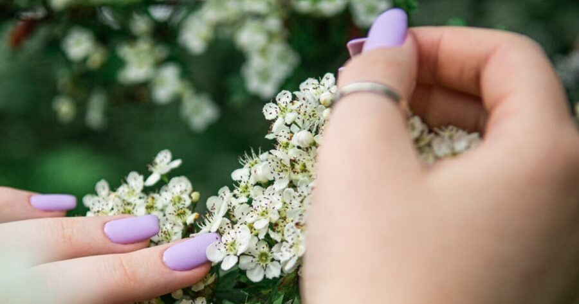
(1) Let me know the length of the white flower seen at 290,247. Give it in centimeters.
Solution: approximately 1.5 centimetres
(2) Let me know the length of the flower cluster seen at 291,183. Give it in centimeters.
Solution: approximately 8.1 centimetres
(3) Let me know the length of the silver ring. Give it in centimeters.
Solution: approximately 1.7 centimetres
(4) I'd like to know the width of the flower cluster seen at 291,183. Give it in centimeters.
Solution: approximately 4.9 centimetres
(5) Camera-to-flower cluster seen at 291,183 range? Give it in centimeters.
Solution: approximately 32.9 centimetres
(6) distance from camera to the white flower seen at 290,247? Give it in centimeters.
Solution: approximately 31.0 centimetres
